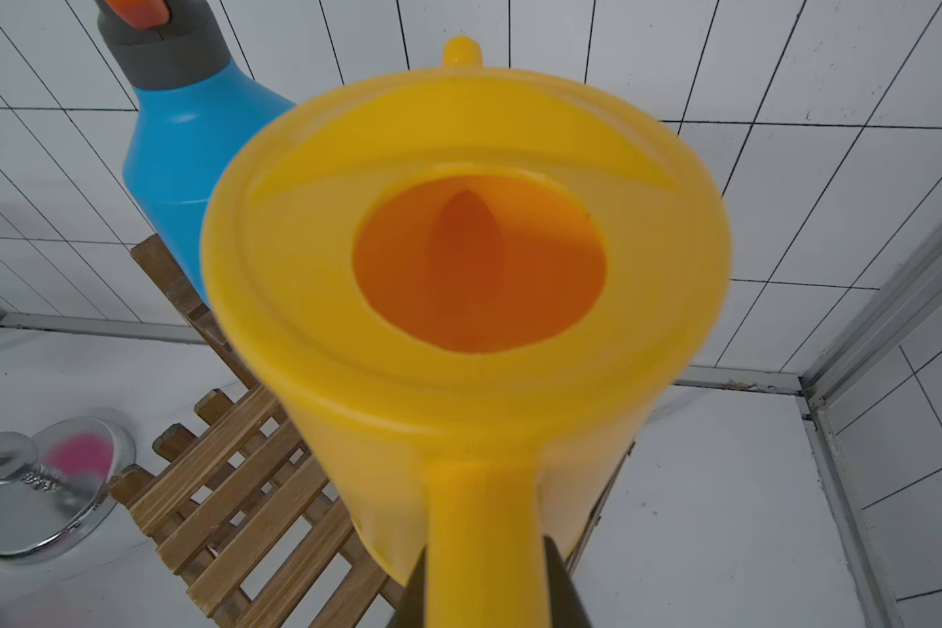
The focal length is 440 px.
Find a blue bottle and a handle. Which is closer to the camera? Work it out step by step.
Blue bottle: at (207, 107), depth ≈ 18.3 cm
Handle: at (487, 607), depth ≈ 5.4 cm
Depths: 5.4 < 18.3
Answer: handle
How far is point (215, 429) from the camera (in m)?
0.360
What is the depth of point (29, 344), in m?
0.635
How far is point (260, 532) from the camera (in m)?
0.319
